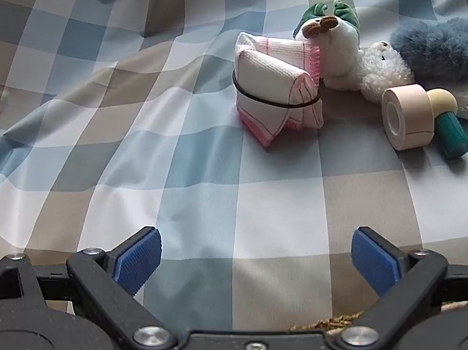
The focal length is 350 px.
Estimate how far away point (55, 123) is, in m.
0.352
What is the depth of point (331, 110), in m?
0.305
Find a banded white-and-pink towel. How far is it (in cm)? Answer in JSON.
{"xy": [278, 71], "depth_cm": 24.5}
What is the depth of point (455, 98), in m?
0.263
